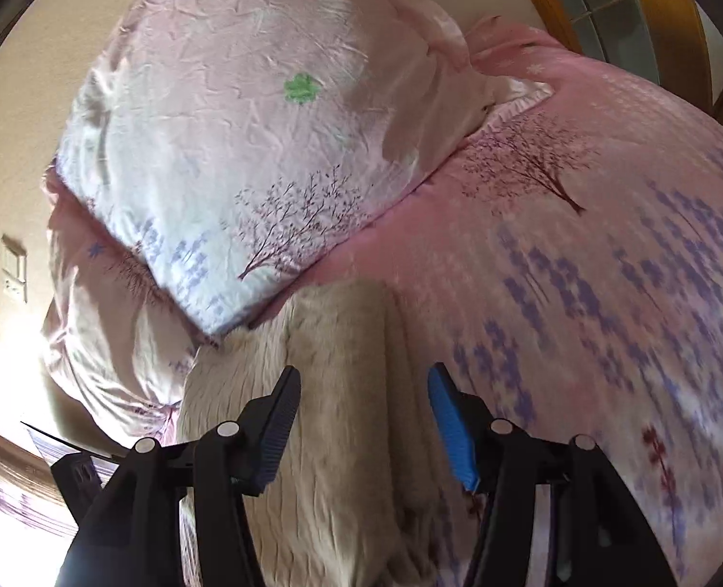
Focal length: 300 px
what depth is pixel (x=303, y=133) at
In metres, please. 0.180 metres from the camera.
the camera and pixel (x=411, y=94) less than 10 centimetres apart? no
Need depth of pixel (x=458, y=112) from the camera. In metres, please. Estimated at 0.204 metres.
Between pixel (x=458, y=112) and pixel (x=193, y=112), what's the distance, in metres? Roughly 0.212 metres in a straight line.
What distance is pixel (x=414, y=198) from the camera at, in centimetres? Maybe 23.6 centimetres.
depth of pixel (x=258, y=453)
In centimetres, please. Pixel (x=258, y=453) sits about 7.0 centimetres away.
